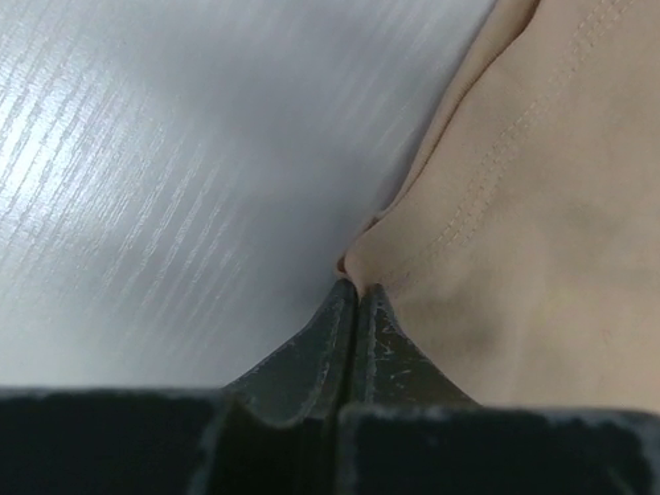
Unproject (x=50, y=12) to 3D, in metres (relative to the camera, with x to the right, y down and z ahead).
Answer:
(-0.054, -0.046, 0.114)

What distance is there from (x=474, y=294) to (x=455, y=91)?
0.057 m

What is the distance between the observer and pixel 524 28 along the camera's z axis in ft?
0.437

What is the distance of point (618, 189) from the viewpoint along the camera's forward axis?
0.509 feet

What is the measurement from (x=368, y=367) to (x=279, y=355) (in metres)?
0.016

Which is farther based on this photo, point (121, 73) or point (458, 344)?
point (458, 344)

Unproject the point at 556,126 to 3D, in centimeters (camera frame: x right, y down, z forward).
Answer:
(6.0, -3.2, 14.4)

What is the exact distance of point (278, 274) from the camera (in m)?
0.146

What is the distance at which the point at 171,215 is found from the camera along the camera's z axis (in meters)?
0.135

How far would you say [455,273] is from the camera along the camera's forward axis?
0.154 meters

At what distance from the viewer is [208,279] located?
143 millimetres

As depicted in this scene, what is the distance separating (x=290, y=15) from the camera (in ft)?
0.400

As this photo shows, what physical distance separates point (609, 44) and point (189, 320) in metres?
0.128

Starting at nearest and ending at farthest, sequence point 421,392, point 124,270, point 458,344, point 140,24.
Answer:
point 421,392
point 140,24
point 124,270
point 458,344

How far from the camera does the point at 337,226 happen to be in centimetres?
14.4

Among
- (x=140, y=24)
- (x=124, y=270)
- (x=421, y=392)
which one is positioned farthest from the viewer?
(x=124, y=270)

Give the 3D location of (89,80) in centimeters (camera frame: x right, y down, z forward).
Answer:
(-4.9, -3.4, 12.0)

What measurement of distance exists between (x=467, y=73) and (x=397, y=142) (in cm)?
2.4

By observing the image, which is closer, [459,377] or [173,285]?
[173,285]

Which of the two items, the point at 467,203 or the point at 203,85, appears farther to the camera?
the point at 467,203

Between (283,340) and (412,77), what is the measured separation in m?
0.075

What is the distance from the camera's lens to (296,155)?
135 mm

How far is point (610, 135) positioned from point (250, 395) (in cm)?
12.3
